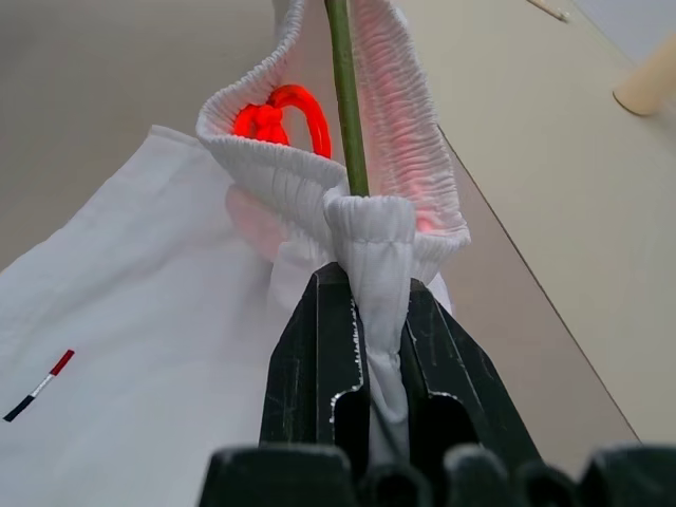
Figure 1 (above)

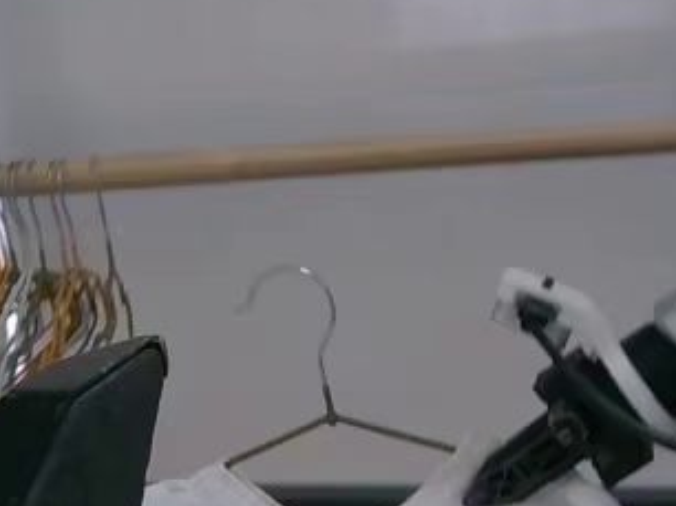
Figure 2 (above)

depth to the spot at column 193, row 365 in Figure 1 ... 22.7 centimetres
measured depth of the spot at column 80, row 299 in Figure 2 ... 78.9 centimetres
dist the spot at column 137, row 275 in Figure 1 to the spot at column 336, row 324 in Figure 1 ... 21.4 centimetres
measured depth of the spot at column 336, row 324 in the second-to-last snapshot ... 6.4 centimetres
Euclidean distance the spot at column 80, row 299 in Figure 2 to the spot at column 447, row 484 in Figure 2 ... 44.3 centimetres
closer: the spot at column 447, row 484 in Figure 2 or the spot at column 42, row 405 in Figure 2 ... the spot at column 42, row 405 in Figure 2
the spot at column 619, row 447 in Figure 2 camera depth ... 41.4 centimetres
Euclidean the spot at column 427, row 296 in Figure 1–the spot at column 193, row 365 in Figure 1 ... 18.9 centimetres
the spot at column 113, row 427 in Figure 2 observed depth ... 8.5 centimetres
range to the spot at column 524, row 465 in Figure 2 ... 43.3 centimetres
